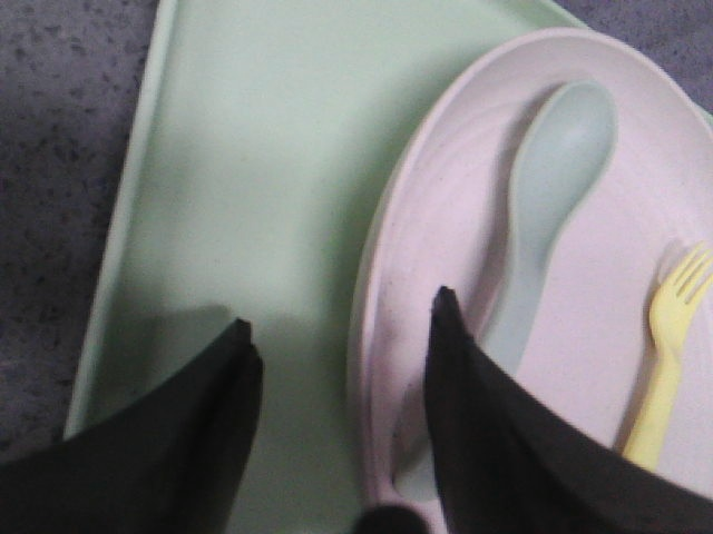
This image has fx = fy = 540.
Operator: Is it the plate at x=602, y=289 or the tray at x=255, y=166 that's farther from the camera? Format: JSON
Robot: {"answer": "plate"}
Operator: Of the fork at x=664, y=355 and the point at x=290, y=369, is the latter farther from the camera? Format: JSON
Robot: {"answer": false}
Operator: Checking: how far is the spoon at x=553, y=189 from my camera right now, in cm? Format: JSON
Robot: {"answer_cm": 18.5}
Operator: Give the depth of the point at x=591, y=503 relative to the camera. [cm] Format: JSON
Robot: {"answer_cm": 6.3}
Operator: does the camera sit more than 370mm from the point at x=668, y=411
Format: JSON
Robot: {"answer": false}
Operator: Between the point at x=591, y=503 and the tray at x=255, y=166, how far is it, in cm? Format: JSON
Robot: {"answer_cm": 10.5}
